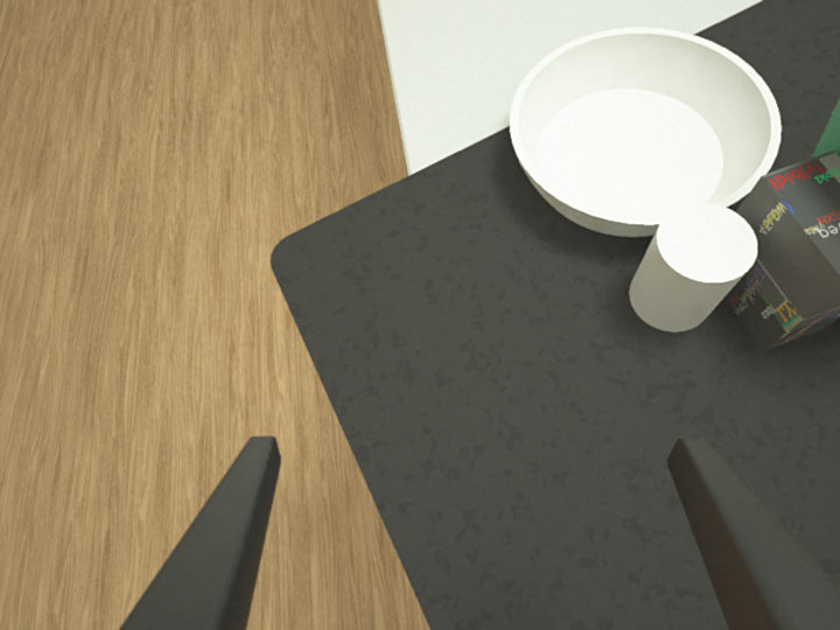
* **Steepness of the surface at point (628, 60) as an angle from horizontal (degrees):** 67 deg
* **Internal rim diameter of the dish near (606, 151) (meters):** 0.127 m
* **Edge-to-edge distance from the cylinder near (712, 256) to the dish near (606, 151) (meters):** 0.004 m
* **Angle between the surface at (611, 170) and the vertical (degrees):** 90 deg
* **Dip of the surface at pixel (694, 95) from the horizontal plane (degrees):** 63 deg
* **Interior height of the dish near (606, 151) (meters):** 0.030 m
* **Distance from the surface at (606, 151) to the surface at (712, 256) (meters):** 0.116 m
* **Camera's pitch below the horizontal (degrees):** 65 deg
